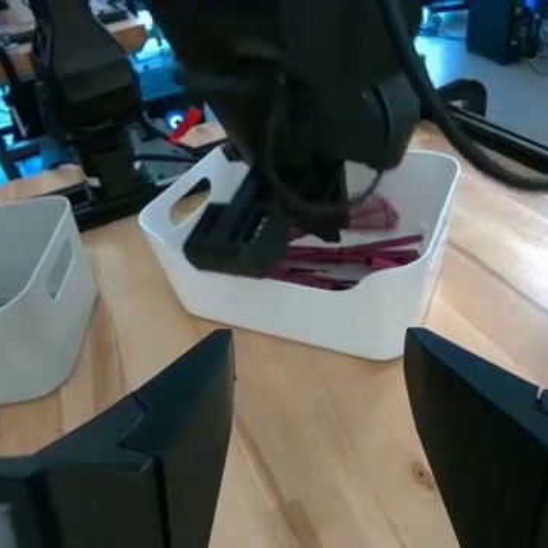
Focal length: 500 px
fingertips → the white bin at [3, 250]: 367 mm
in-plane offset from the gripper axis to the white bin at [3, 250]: left by 233 mm / down by 66 mm
